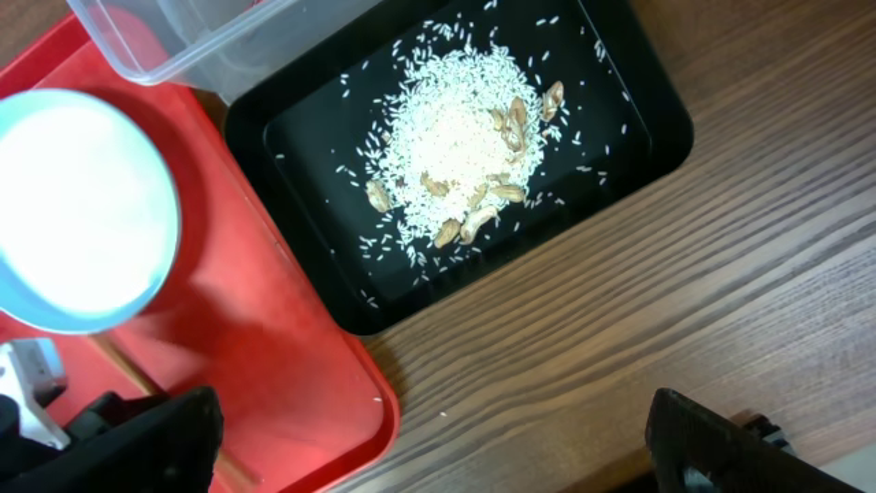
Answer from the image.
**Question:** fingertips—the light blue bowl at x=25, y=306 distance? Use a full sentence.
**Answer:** The separation between the fingertips and the light blue bowl at x=25, y=306 measures 0.428 meters.

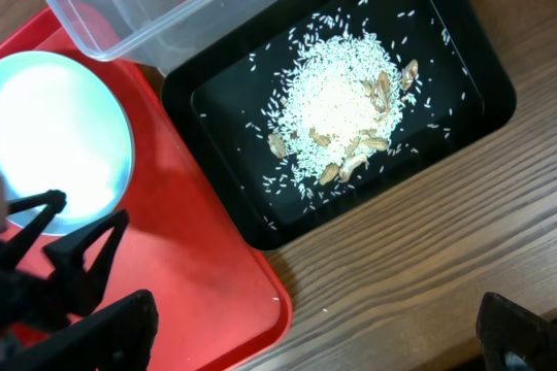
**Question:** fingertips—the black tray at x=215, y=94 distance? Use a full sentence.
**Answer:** The separation between the fingertips and the black tray at x=215, y=94 measures 0.288 meters.

